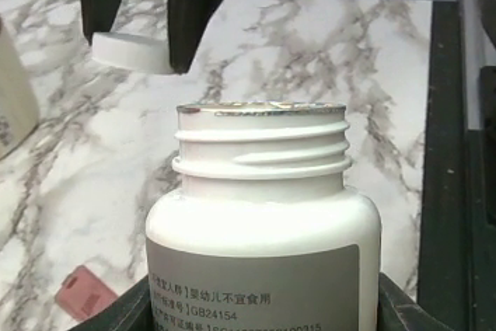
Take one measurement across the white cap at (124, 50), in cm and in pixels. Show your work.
True size ≈ 3.4 cm
Edges: (92, 45), (168, 58)
Size in pixels = √((168 − 92)² + (58 − 45)²) = 77 px
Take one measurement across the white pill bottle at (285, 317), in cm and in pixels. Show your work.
True size ≈ 4.4 cm
Edges: (154, 317), (376, 317)
Size in pixels = 376 − 154 = 222 px
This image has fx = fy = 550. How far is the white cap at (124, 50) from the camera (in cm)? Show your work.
Depth = focal length × true size / size in pixels = 550 × 3.4 / 77 = 24.3 cm
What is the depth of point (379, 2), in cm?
63.5
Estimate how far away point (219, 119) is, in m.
0.10
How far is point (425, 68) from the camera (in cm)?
54.0
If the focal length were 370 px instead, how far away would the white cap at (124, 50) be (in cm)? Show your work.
Depth = focal length × true size / size in pixels = 370 × 3.4 / 77 = 16.3 cm
